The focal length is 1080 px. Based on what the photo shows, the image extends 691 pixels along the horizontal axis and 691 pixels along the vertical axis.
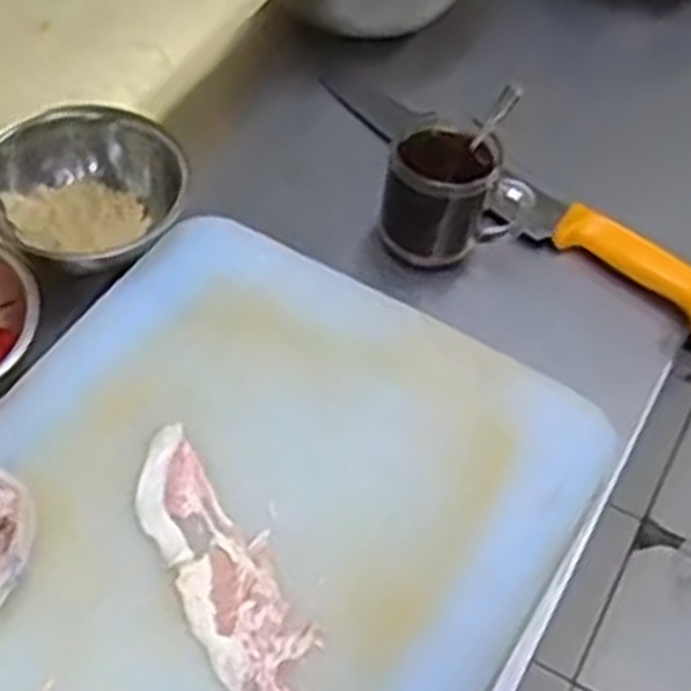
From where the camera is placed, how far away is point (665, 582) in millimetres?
1679

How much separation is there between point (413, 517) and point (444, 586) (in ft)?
0.16

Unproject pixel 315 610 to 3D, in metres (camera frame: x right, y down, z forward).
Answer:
(-0.017, 0.151, 0.608)

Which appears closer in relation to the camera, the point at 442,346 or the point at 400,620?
the point at 400,620

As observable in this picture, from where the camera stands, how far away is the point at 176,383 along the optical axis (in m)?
0.69

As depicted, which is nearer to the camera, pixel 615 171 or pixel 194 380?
pixel 194 380

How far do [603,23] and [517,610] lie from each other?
712mm

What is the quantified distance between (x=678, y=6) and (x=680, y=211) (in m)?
0.25

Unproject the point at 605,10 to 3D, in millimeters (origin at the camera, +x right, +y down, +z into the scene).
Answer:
(252, -328, 1119)

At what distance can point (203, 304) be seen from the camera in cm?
73.2

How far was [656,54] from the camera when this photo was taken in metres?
1.15

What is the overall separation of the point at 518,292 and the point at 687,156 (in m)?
0.50

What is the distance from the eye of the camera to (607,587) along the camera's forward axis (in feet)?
5.43

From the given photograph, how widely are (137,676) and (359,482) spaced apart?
0.18 m

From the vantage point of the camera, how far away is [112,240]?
2.637 feet

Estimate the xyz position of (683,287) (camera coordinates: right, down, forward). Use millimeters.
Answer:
(240, -40, 808)

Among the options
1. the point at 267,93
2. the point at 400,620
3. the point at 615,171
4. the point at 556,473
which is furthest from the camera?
the point at 615,171

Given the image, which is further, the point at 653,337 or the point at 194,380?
the point at 653,337

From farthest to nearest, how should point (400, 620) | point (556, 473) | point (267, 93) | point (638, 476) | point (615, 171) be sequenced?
point (638, 476) → point (615, 171) → point (267, 93) → point (556, 473) → point (400, 620)

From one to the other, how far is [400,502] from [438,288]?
22.7 cm

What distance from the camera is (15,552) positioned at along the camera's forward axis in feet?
1.88

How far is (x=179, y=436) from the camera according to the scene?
2.196 ft

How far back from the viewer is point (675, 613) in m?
1.66
